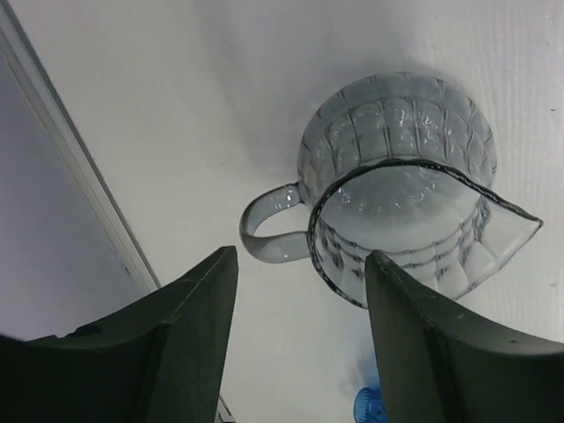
Hey, which is nearer the camera, the surface at column 181, row 147 or the surface at column 344, row 123? Use a full sentence.
Out of the surface at column 181, row 147 and the surface at column 344, row 123, closest to the camera is the surface at column 344, row 123.
Hey, which is nearer the camera, the surface at column 278, row 242 or the surface at column 413, row 368? Use a full sentence.
Out of the surface at column 278, row 242 and the surface at column 413, row 368, closest to the camera is the surface at column 413, row 368.
Hey, which is nearer the camera, the surface at column 265, row 334 or the surface at column 347, row 197? Use a full sentence.
Out of the surface at column 265, row 334 and the surface at column 347, row 197, closest to the camera is the surface at column 347, row 197.
The surface at column 464, row 193 — depth (centimeters)? Round it. Use a full sentence.
The surface at column 464, row 193 has a depth from the camera of 24 centimeters.
If you measured straight from the surface at column 464, row 193 to the surface at column 347, row 197 with a ruler, what would you get (centimeters)? Round it. Use a full sentence.
A string stretched from the surface at column 464, row 193 to the surface at column 347, row 197 would measure 7 centimeters.
